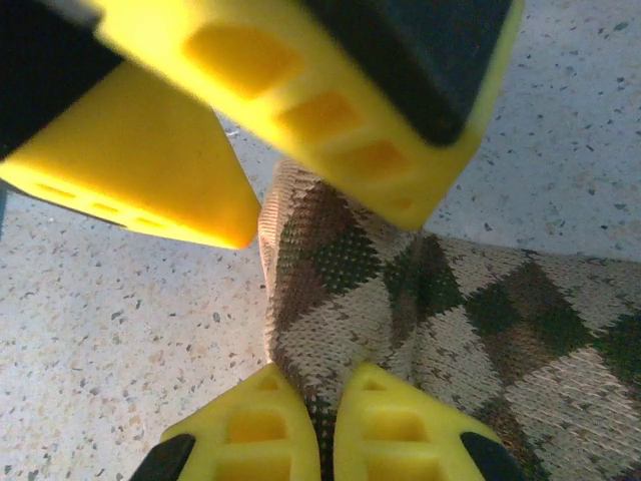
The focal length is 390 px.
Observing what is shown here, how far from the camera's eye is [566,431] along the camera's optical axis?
9.1 centimetres

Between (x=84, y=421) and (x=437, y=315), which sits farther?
(x=84, y=421)

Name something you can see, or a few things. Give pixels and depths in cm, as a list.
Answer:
- checkered sock (401, 301): 10.0 cm

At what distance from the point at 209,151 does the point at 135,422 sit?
9.3 centimetres

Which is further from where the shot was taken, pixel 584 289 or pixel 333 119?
pixel 584 289

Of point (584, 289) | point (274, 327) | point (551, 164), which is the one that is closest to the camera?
point (274, 327)

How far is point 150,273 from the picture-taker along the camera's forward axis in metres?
0.163

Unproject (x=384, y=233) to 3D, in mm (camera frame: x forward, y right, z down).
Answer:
(92, 15, -2)

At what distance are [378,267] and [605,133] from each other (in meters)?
0.100

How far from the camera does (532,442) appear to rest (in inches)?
3.62

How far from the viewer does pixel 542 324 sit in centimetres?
10.4

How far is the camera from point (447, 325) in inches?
4.36

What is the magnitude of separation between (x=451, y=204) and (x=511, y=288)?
0.118ft

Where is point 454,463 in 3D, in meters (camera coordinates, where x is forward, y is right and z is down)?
(0.055, 0.019, 0.031)

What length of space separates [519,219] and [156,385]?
0.133 metres

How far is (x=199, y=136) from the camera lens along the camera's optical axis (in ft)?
0.361

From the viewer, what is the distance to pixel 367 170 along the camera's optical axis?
5.2 centimetres

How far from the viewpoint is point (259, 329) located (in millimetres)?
133
